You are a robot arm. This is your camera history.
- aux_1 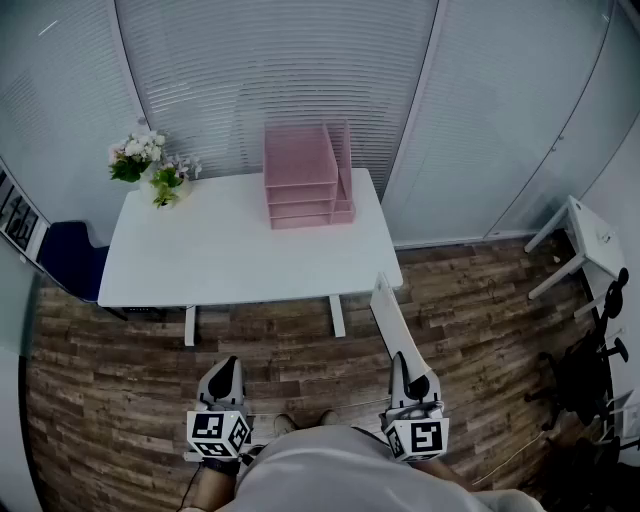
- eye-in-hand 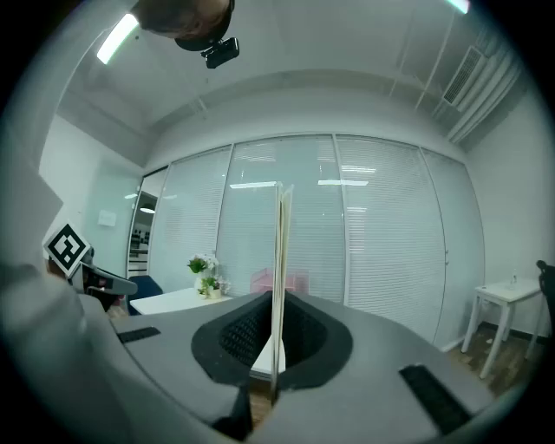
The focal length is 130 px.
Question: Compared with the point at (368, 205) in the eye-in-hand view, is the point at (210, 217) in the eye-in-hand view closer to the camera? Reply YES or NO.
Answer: NO

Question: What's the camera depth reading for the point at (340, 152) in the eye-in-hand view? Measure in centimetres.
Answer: approximately 117.4 cm

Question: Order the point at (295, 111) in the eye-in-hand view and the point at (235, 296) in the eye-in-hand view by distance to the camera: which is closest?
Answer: the point at (235, 296) in the eye-in-hand view

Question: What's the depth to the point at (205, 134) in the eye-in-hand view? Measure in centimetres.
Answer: approximately 164.5 cm

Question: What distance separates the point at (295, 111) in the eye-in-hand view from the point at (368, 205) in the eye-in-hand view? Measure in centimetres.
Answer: approximately 151.5 cm

